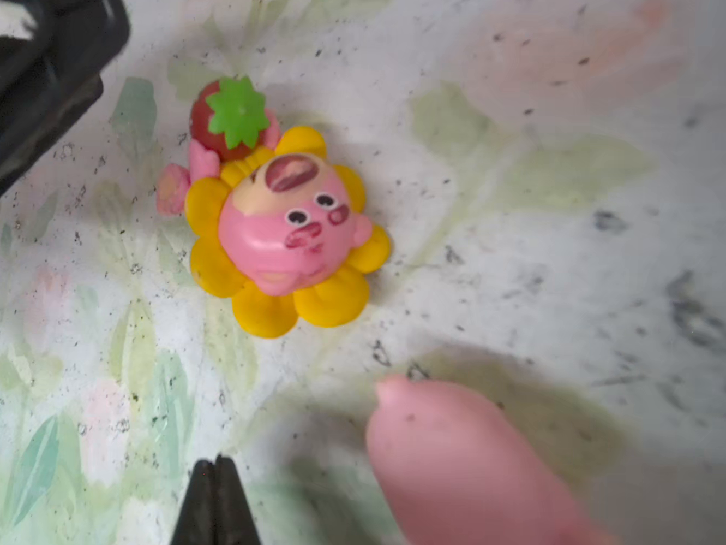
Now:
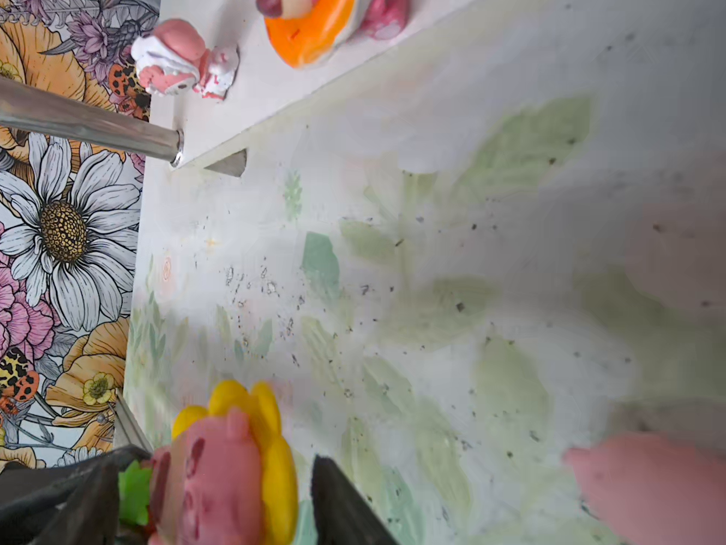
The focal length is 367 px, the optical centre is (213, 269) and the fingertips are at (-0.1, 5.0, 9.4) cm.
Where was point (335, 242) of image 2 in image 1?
[158, 88]
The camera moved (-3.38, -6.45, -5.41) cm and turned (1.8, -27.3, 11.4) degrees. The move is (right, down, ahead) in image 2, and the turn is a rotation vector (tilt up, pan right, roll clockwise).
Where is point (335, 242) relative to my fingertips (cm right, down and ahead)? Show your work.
Same point in image 1: (158, 88)
Lens distortion: small
Without the rotation = (158, 88) rotated by (-1.8, 27.3, -11.4) degrees = (301, 95)
Shift in y = 95 − 242 = -147 px
Pixels from centre = 95 − 269 = -174 px
Depth = (focal length × move down − pixels from centre × move ahead) / shift = (367 × (-6.45) − (-174) × (-5.41)) / (-147) = (-2367.15 − 941.34) / (-147) = -3308.49 / (-147) = 22.5 cm
Right of the camera ≈ 7.5 cm
Down from the camera ≈ -1.5 cm
Offset = (right, down, depth) − fingertips = (7.5, -1.5, 22.5) − (-0.1, 5.0, 9.4) = (7.6, -6.5, 13.1) cm
Between the fingers? no
